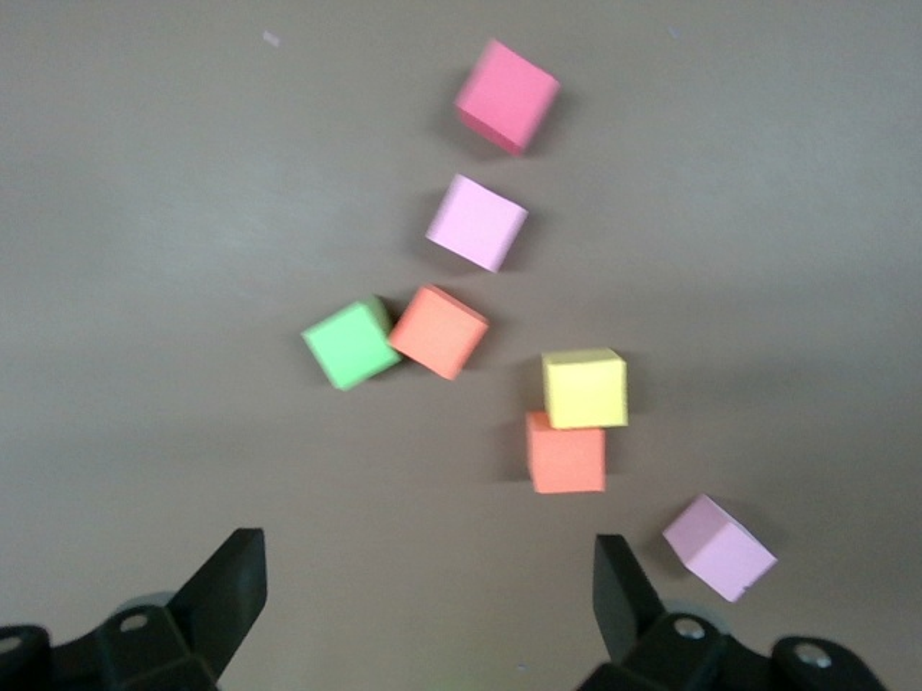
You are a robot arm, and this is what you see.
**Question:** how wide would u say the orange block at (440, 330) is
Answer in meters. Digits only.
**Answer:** 0.066

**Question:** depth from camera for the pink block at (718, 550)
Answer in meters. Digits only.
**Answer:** 0.508

